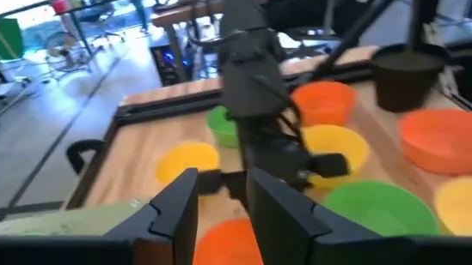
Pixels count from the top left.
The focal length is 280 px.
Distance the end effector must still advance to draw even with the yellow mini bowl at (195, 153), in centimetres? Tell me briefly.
39.7 cm ahead.
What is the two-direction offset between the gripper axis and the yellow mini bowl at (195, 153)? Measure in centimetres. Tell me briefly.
Go 1.8 cm left and 16.5 cm down.
